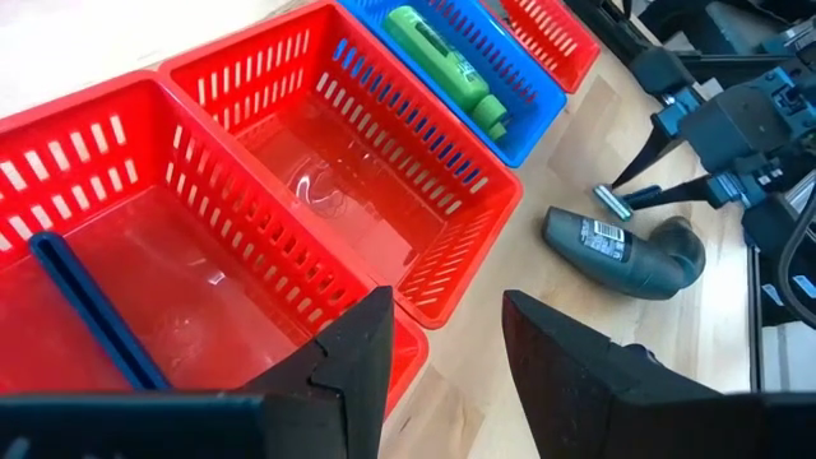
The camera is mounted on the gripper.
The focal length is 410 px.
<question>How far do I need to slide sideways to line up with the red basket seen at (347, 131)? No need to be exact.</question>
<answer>Left: 5 centimeters</answer>
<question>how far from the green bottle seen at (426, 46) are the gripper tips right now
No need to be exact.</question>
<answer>Approx. 21 centimeters</answer>
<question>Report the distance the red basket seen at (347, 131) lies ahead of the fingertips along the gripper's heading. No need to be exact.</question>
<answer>Approx. 17 centimeters</answer>
